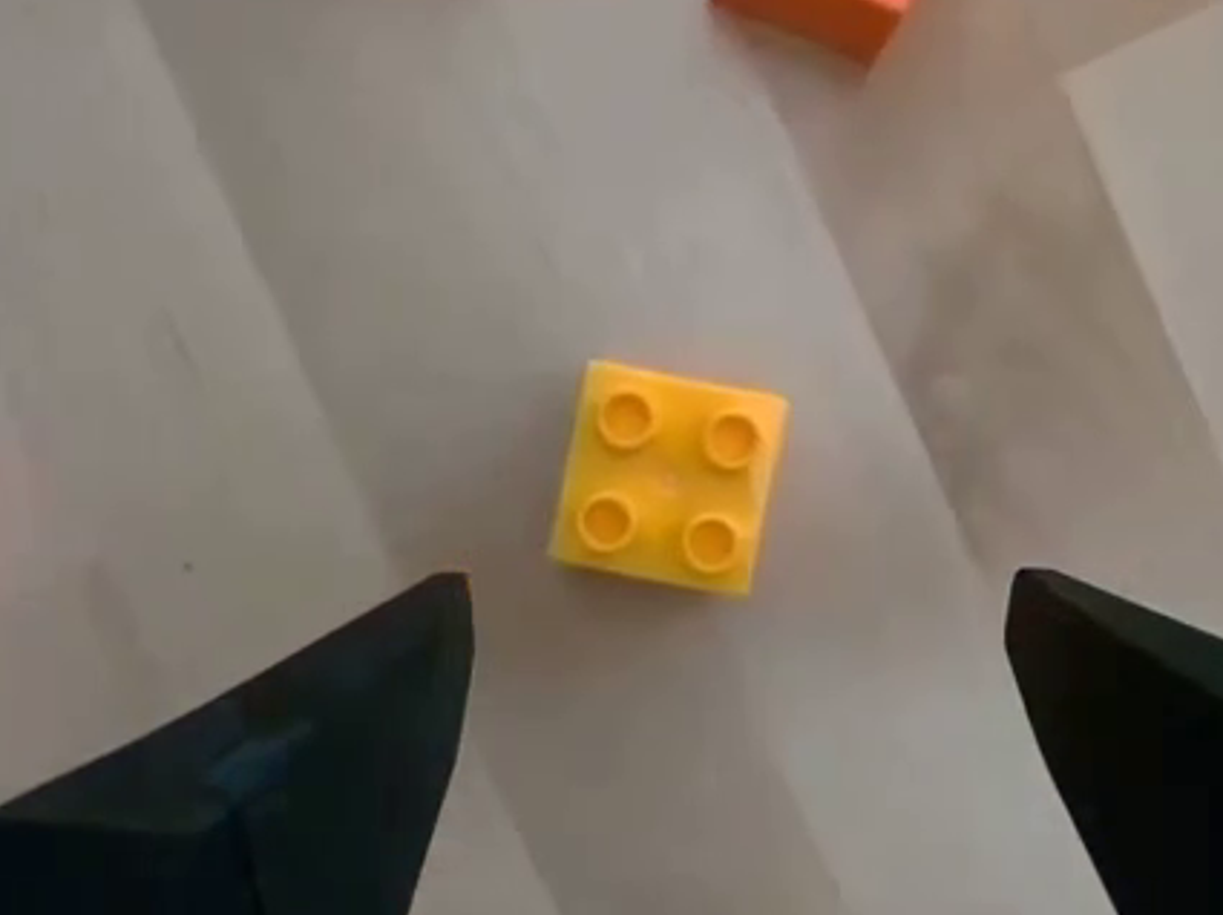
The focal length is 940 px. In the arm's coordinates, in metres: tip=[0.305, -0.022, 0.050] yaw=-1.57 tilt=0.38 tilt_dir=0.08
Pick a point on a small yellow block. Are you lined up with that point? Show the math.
Small yellow block: pixel (671, 476)
Spot straight below the gripper: (730, 600)
Offset right in the image ~ -0.009 m
Offset up in the image ~ 0.020 m
Image right, in the arm's axes = (cos(yaw), sin(yaw)) = (cos(-1.57), sin(-1.57)) = (0.001, -1.000)
Image up, in the arm's axes = (-sin(yaw), cos(yaw)) = (1.000, 0.001)
Move = offset right * image right + offset up * image up = -0.009 * (0.001, -1.000) + 0.020 * (1.000, 0.001) = (0.020, 0.009) m
Goal = tip + move = (0.305, -0.022) + (0.020, 0.009) = (0.325, -0.013) m
Distance to move = sqrt(0.020**2 + 0.009**2) = 0.022 m
Lined up (within 0.02 m)? 0.022 >= 0.02, so no
